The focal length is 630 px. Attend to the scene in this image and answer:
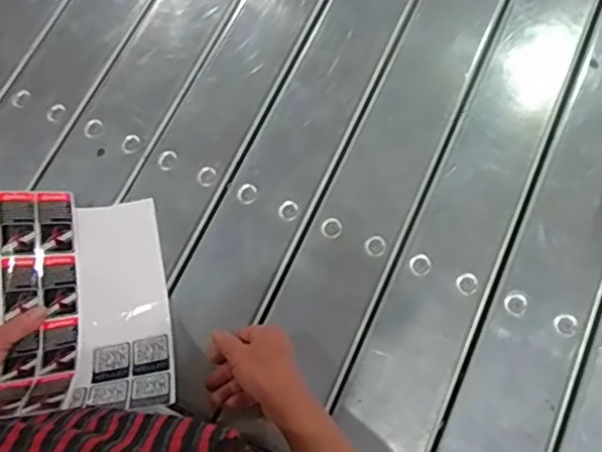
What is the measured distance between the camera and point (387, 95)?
0.734 m

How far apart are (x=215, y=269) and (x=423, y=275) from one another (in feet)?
0.710

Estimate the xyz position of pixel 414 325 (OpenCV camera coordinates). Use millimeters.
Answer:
(114, 99, 637)

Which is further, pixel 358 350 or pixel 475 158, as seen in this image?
pixel 475 158

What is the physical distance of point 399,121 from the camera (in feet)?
2.363

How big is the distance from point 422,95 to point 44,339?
0.484 m

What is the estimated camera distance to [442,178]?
2.272ft

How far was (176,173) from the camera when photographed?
70.4 centimetres

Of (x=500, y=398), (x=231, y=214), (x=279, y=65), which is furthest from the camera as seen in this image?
(x=279, y=65)

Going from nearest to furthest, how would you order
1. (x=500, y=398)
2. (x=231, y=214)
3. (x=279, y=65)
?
(x=500, y=398), (x=231, y=214), (x=279, y=65)

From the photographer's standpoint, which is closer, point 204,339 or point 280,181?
point 204,339

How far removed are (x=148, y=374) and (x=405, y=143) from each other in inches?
14.51

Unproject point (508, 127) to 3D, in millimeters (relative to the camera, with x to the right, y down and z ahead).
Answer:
(231, -110, 713)

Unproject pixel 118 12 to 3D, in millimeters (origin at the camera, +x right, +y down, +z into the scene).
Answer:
(-231, -270, 790)

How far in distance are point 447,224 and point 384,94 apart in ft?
0.565

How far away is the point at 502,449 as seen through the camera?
0.599m

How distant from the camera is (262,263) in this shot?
0.664 meters

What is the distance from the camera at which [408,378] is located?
0.617m

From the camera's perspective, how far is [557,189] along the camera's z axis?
0.686m

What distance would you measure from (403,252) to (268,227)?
0.477ft

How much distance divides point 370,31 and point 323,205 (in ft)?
0.771

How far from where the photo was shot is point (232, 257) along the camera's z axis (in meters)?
0.669

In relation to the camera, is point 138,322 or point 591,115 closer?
point 138,322
